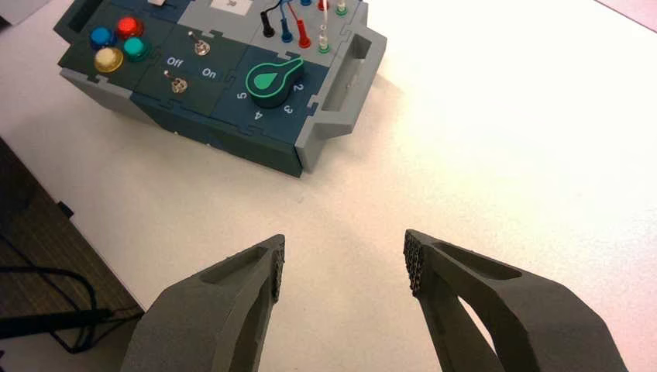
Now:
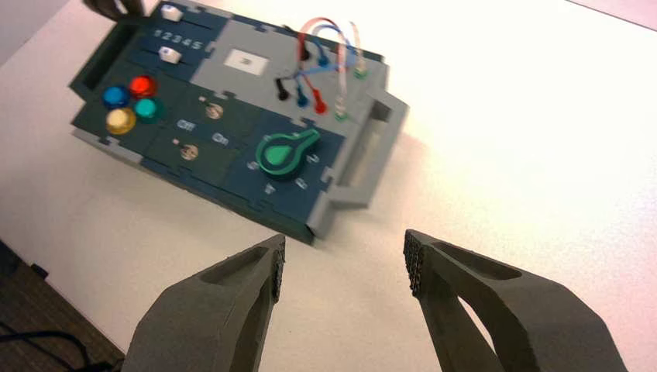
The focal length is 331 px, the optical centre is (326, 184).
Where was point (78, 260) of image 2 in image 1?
[103, 206]
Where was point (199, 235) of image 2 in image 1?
[227, 202]
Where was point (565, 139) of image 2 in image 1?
[615, 168]
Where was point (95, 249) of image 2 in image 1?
[122, 198]
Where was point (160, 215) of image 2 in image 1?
[191, 175]
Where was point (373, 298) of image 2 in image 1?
[394, 294]
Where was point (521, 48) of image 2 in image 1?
[585, 67]
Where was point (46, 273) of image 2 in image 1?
[72, 213]
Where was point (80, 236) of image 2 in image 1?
[108, 182]
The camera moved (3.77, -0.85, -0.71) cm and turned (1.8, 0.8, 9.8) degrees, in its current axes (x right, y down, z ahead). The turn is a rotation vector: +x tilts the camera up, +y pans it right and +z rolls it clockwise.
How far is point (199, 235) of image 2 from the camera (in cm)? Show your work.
Match in image 1: (227, 202)
Lens distortion: small
With the camera's turn undone = (227, 202) rotated by (-1.8, -0.8, -9.8) degrees = (227, 230)
Shift in x = 227 − 199 = 28 px
Pixels from centre = 227 − 326 = -99 px
Depth = (focal length × move right − pixels from centre × move ahead) / shift = (331 × 3.77 − (-99) × (-0.71)) / 28 = (1247.87 − 70.29) / 28 = 1177.58 / 28 = 42.1 cm
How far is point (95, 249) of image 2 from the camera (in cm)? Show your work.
Match in image 1: (122, 198)
Lens distortion: small
With the camera's turn undone = (122, 198) rotated by (-1.8, -0.8, -9.8) degrees = (121, 244)
Shift in x = 121 − 95 = 26 px
Pixels from centre = 121 − 326 = -205 px
Depth = (focal length × move right − pixels from centre × move ahead) / shift = (331 × 3.77 − (-205) × (-0.71)) / 26 = (1247.87 − 145.55) / 26 = 1102.32 / 26 = 42.4 cm
